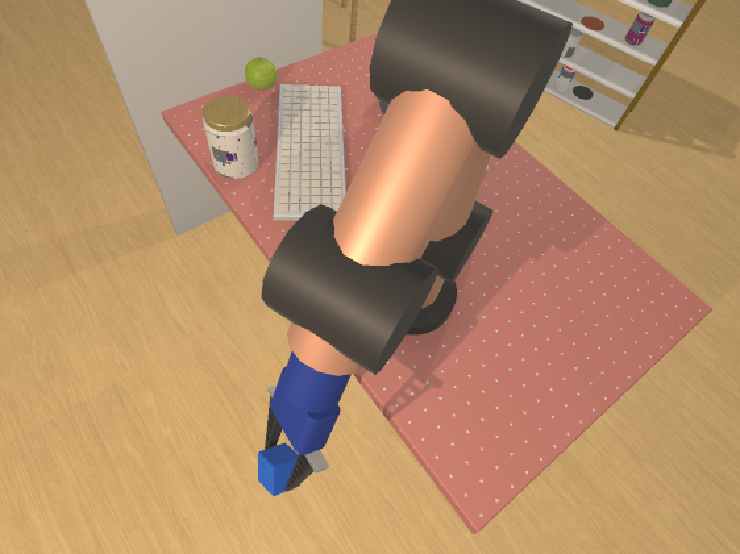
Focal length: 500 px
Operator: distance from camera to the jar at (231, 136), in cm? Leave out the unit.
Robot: 83.0
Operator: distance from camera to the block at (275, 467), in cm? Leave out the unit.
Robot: 56.8
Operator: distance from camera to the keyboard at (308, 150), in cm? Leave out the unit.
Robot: 95.6
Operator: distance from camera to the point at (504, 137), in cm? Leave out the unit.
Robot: 36.5
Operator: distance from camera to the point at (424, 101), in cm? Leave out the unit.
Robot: 37.3
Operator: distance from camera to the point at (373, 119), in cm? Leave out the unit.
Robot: 104.4
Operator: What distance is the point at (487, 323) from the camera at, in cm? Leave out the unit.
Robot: 81.6
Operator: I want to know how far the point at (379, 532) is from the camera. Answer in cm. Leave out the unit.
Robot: 132.3
